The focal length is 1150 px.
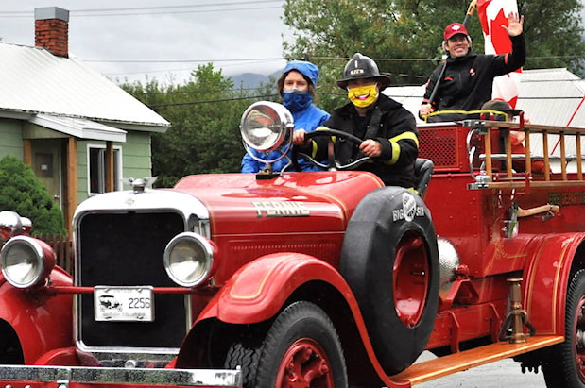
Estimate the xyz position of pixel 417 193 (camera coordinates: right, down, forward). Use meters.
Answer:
(0.77, -0.01, 7.12)

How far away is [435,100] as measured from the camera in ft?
30.4

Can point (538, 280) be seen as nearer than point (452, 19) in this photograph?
Yes

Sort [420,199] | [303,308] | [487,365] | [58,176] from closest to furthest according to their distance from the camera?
[303,308], [420,199], [487,365], [58,176]

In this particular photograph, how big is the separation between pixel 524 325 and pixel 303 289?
9.17 ft

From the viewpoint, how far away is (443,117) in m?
8.50

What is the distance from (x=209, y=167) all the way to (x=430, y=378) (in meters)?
53.7

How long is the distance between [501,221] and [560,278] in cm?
61

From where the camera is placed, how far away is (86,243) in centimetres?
596

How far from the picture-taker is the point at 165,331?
19.1 ft

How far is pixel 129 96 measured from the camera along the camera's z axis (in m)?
27.1

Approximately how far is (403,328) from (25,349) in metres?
2.02

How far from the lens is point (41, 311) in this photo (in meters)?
6.05

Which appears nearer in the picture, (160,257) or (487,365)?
(160,257)

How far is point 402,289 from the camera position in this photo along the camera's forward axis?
22.3 feet

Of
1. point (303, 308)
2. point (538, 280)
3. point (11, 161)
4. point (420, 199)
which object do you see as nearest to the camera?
point (303, 308)

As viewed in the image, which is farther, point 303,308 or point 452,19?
point 452,19

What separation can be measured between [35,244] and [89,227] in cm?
28

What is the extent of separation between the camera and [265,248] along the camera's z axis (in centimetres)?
599

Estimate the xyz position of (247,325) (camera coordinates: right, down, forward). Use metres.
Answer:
(-0.21, 0.61, 5.39)

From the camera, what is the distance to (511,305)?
8.08 meters

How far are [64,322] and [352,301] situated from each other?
1537 mm

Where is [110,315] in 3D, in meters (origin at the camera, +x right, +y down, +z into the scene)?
(-0.92, 0.61, 5.85)
